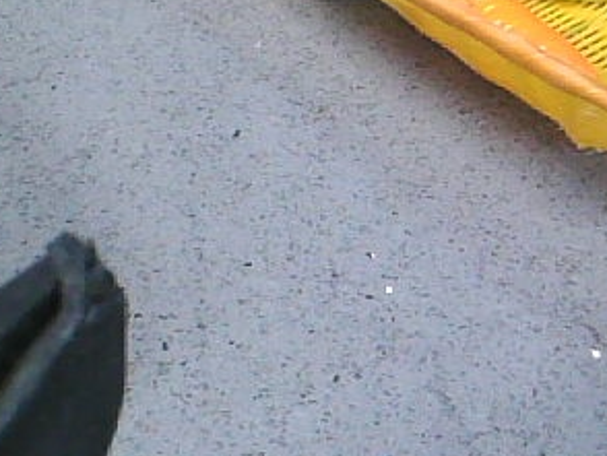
- From where the camera sits, does the point at (104, 327) lie nearer than the point at (209, 355)? Answer yes or no.
= Yes
- Please estimate how far the point at (143, 335) lies from the point at (339, 388). Use m. Just the number.
= 0.073
- Between the point at (564, 174) and the point at (143, 335), what's closest to the camera?
= point at (143, 335)
- What's the depth to the point at (131, 223) in m? Just the number.
= 0.417
- How far away from the viewer does the point at (339, 388) sit in m? Just the number.
= 0.363
